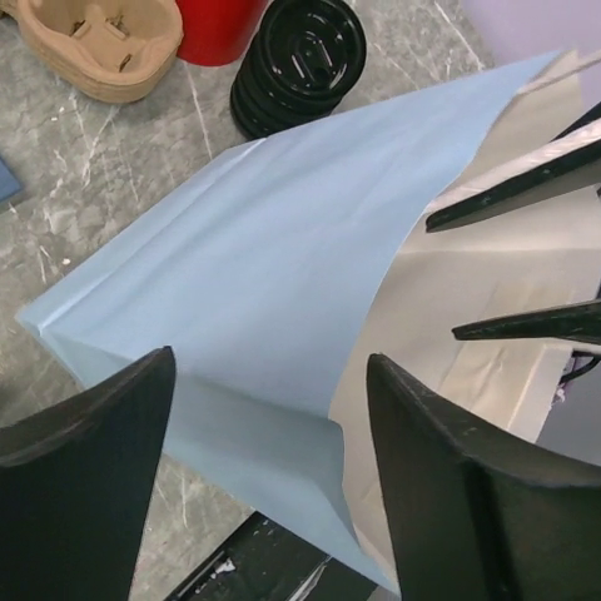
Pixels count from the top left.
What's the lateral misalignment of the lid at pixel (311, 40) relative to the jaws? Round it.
Right 0.02m.
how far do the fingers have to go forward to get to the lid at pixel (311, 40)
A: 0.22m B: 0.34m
B
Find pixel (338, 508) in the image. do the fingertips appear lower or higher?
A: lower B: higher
B
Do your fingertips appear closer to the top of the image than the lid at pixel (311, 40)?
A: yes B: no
B
